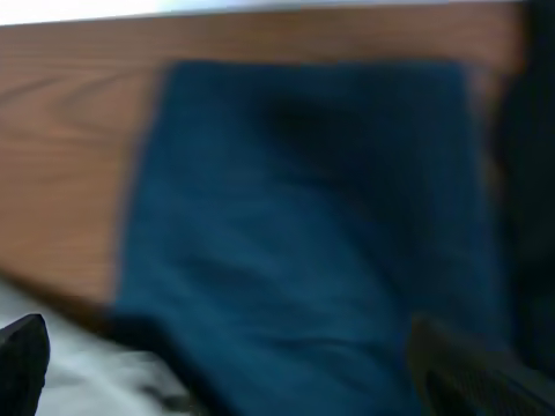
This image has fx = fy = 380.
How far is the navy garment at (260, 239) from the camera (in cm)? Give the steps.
Real size ≈ 32.4 cm
Opposite edges: (125, 239), (493, 239)
Size in pixels = 493 - 125 = 368 px
Depth = focal length × real size / size in pixels = 380 × 32.4 / 368 = 33.5 cm
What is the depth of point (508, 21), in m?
0.369
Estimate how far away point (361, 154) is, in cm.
35.1
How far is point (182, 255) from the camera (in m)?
0.341
